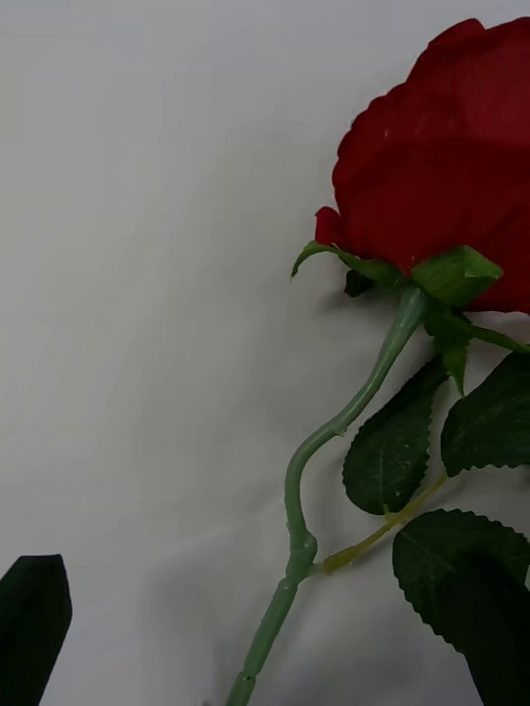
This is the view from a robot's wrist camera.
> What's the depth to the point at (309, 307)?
15.8cm
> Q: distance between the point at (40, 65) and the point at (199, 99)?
7.5cm
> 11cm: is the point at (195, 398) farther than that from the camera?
Yes
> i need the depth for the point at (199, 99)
17.8cm
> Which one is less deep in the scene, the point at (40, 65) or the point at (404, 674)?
The point at (404, 674)
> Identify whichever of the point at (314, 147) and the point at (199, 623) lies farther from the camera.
The point at (314, 147)
